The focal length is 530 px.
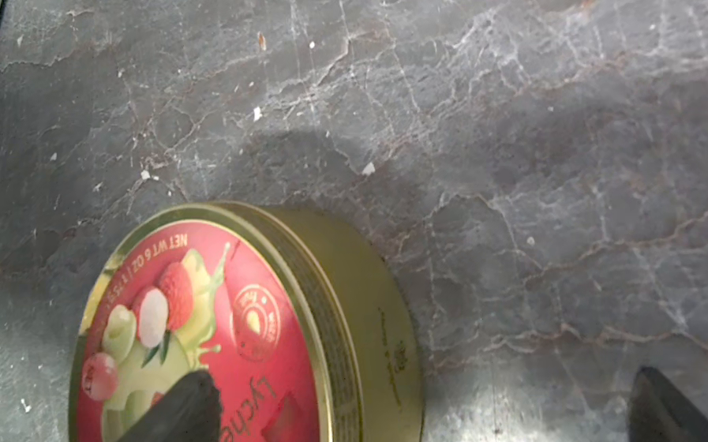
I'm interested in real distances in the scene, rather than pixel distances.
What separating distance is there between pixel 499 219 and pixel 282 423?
2.68 inches

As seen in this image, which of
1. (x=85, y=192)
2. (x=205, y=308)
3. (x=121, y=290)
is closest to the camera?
(x=205, y=308)

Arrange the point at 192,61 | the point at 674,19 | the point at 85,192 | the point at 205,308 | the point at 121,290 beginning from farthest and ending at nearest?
the point at 85,192 → the point at 192,61 → the point at 121,290 → the point at 205,308 → the point at 674,19

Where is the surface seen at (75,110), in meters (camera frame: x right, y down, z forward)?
(-0.129, -0.051, 0.264)

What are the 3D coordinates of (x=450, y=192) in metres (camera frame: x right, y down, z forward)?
(0.028, -0.008, 0.149)

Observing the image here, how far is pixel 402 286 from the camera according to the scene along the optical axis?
0.522ft

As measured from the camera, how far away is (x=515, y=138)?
0.449 ft

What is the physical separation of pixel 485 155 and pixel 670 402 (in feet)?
0.240

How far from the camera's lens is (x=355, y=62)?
168mm

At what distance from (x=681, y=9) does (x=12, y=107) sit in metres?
0.318

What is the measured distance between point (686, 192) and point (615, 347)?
3.8 cm

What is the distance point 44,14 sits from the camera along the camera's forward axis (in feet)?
0.937

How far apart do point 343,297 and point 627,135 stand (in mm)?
78

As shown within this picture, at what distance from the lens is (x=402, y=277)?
0.522ft

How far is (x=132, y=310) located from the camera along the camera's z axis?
16.6cm

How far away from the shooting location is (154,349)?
6.31 inches

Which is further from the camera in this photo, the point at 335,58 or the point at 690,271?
the point at 335,58

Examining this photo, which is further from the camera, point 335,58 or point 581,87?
point 335,58

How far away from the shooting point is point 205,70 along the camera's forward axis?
0.210m

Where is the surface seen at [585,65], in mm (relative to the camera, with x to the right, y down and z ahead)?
(59, -37, 125)

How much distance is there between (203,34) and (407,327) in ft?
0.444

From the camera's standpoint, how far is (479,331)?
145 mm

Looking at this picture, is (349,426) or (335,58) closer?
(349,426)
